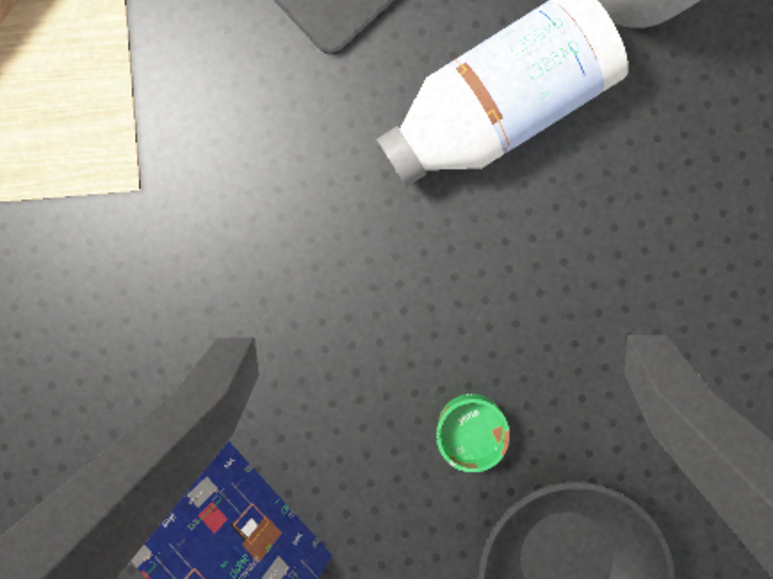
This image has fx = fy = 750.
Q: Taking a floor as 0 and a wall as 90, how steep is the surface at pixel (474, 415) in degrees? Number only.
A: 0
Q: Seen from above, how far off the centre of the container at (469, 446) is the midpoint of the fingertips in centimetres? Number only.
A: 8
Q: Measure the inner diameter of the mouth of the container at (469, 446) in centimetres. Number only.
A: 4
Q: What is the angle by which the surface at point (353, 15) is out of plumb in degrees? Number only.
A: 90
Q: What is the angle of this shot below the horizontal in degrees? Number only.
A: 85
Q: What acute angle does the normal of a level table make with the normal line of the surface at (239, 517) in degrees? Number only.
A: 72
